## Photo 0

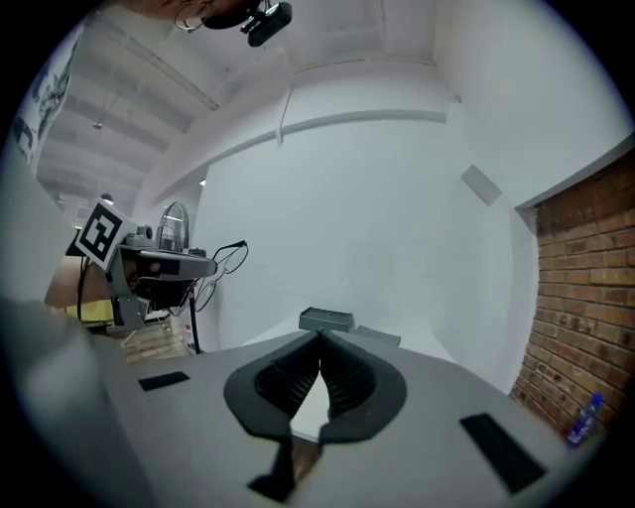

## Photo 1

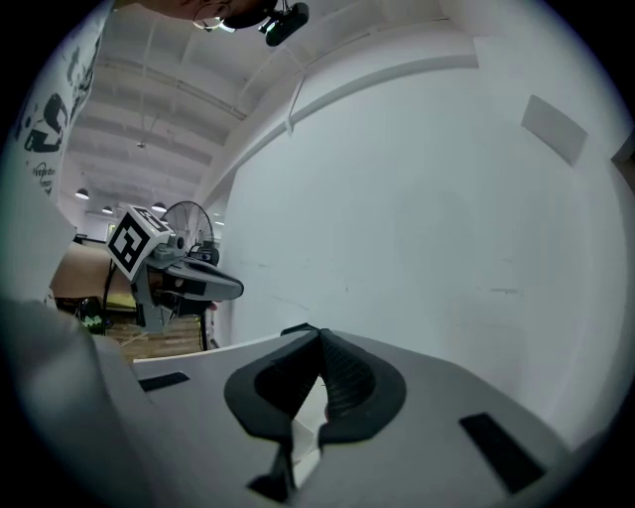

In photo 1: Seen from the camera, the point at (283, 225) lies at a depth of 33 inches.
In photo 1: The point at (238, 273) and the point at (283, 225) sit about 25 inches from each other.
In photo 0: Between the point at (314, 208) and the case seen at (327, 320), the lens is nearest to the case seen at (327, 320).
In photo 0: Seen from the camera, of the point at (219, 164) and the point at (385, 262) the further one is the point at (219, 164).
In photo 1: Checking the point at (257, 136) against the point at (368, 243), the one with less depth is the point at (368, 243).
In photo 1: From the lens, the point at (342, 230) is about 23 inches away.
